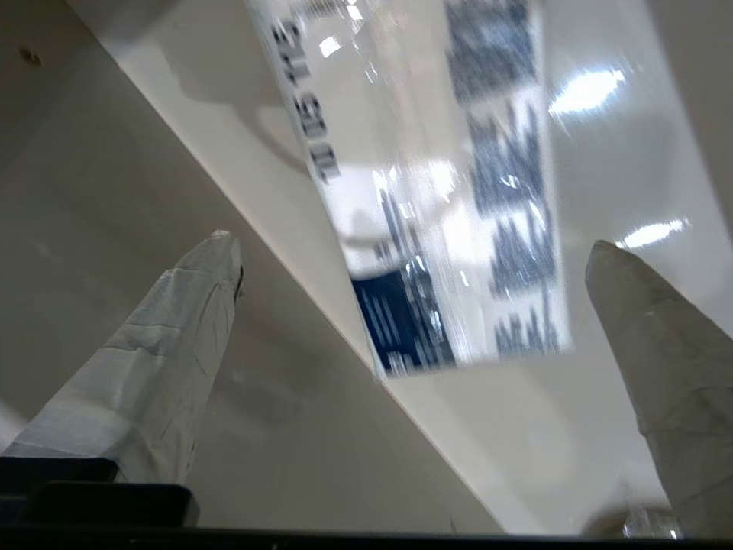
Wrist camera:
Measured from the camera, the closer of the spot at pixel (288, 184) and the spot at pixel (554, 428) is the spot at pixel (288, 184).
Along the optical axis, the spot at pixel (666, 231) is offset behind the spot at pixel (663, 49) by 0.045 m.
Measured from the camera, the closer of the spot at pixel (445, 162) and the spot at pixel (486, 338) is the spot at pixel (445, 162).
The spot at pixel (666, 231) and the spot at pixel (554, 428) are 0.160 m apart.
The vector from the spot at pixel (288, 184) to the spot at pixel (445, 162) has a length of 0.095 m.
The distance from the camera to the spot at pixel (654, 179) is 0.252 m.
